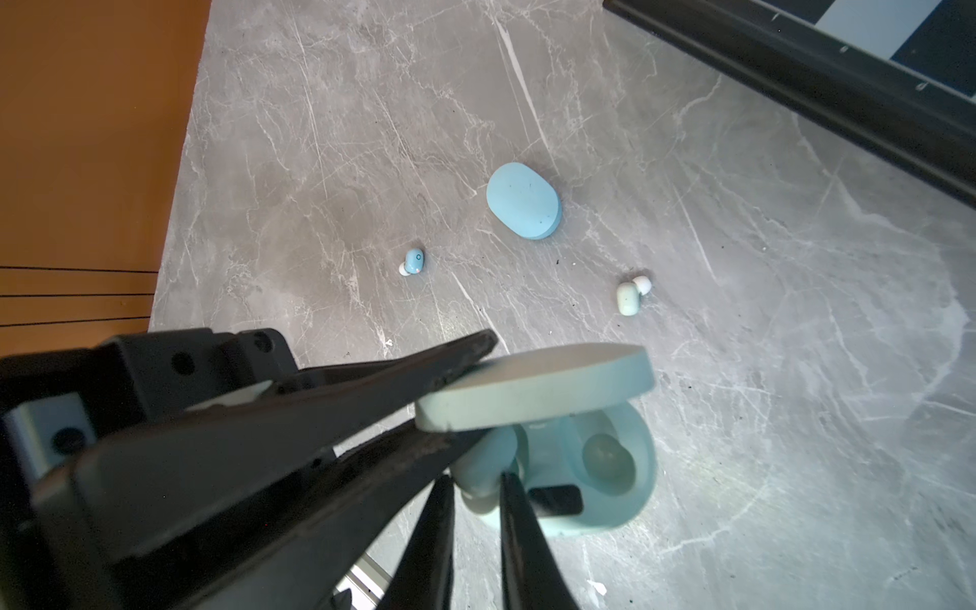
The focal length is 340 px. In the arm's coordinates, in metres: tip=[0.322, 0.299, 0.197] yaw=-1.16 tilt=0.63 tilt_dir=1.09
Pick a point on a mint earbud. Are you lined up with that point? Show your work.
Mint earbud: at (483, 464)
Going straight down, the gripper lands at: (473, 489)
Gap right in the image ≈ 0.004 m
Gap up in the image ≈ 0.008 m
Image right, in the arm's axes = (cos(yaw), sin(yaw)) = (cos(-1.16), sin(-1.16)) = (0.399, -0.917)
Image up, in the arm's axes = (-sin(yaw), cos(yaw)) = (0.917, 0.399)
Move = gap right × image right + gap up × image up = 0.004 × (0.399, -0.917) + 0.008 × (0.917, 0.399) = (0.009, 0.000) m
Goal = tip + move = (0.322, 0.299) + (0.009, 0.000) = (0.331, 0.299) m
Length of the move = √(0.009² + 0.000²) = 0.009 m
Lined up (within 0.02 m)? 0.009 < 0.02, so yes
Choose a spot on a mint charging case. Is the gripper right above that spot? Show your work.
Mint charging case: at (608, 476)
Going straight down, the gripper lands at: (473, 489)
Gap right in the image ≈ 0.033 m
Gap up in the image ≈ 0.002 m
Image right, in the arm's axes = (cos(yaw), sin(yaw)) = (cos(-1.16), sin(-1.16)) = (0.399, -0.917)
Image up, in the arm's axes = (-sin(yaw), cos(yaw)) = (0.917, 0.399)
Move = gap right × image right + gap up × image up = 0.033 × (0.399, -0.917) + 0.002 × (0.917, 0.399) = (0.015, -0.029) m
Goal = tip + move = (0.322, 0.299) + (0.015, -0.029) = (0.337, 0.270) m
Length of the move = √(0.015² + (-0.029)²) = 0.033 m
Lined up (within 0.02 m)? 0.033 ≥ 0.02, so no
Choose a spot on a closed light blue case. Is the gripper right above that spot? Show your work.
Closed light blue case: at (522, 201)
Going straight down, the gripper lands at: (473, 489)
Gap right in the image ≈ -0.031 m (as if seen from straight overhead; perspective puts the point's pixel right of the landing spot)
Gap up in the image ≈ 0.115 m
Image right, in the arm's axes = (cos(yaw), sin(yaw)) = (cos(-1.16), sin(-1.16)) = (0.399, -0.917)
Image up, in the arm's axes = (-sin(yaw), cos(yaw)) = (0.917, 0.399)
Move = gap right × image right + gap up × image up = -0.031 × (0.399, -0.917) + 0.115 × (0.917, 0.399) = (0.093, 0.074) m
Goal = tip + move = (0.322, 0.299) + (0.093, 0.074) = (0.415, 0.373) m
Length of the move = √(0.093² + 0.074²) = 0.119 m
Lined up (within 0.02 m)? 0.119 ≥ 0.02, so no
